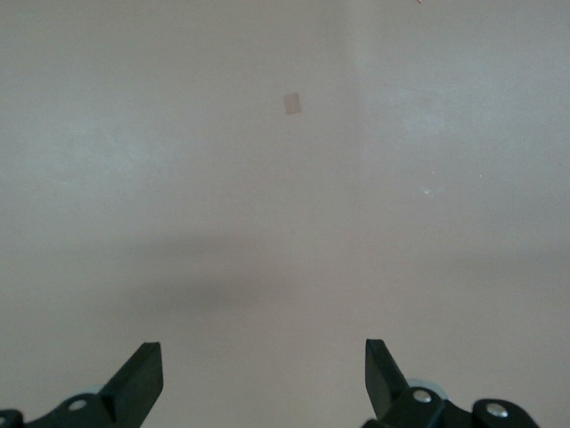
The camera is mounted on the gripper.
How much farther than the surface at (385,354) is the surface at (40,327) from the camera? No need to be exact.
Looks like 47 cm.

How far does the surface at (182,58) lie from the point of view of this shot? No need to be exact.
Roughly 52 cm from the viewpoint.

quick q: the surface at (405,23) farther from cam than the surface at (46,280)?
No

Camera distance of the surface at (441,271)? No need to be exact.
Looks like 55 cm.

